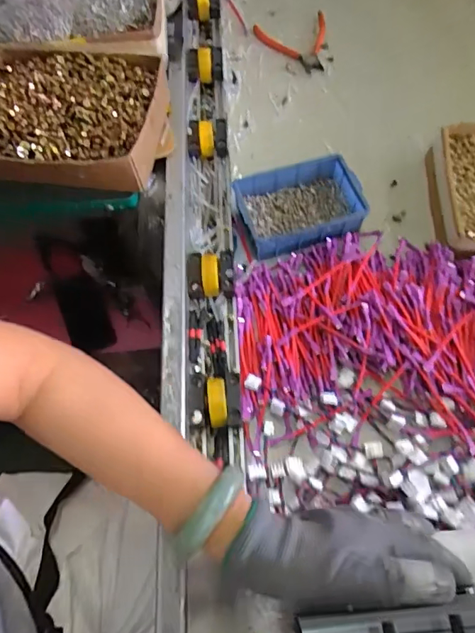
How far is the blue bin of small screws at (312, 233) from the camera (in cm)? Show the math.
Endpoints: (242, 223), (360, 184)
True span ~ 15.3 cm
Span in pixels = sqrt((360 - 242)**2 + (223 - 184)**2) = 124 px
Focal length ~ 490 px
Depth = focal length * true span / span in pixels = 490 * 15.3 / 124 = 60.5 cm
